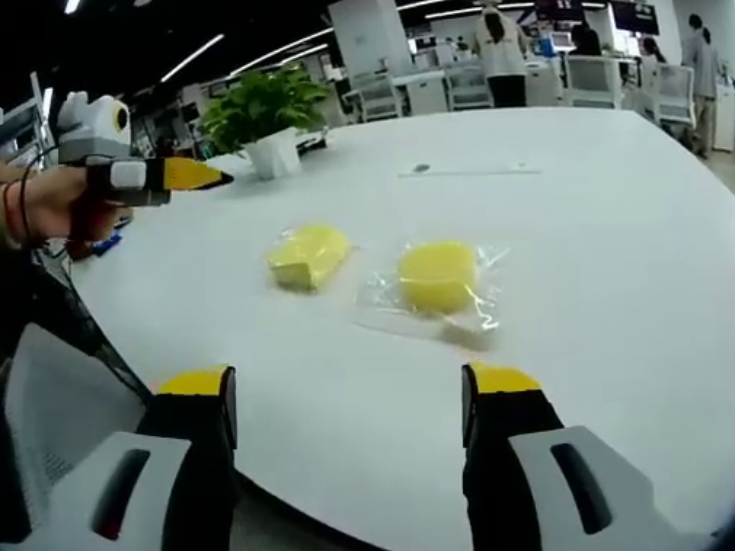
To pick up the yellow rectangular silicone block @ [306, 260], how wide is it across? roughly 10.4 cm
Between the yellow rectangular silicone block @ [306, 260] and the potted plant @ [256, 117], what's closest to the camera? the yellow rectangular silicone block
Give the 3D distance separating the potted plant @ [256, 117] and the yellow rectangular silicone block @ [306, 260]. roughly 53.1 cm
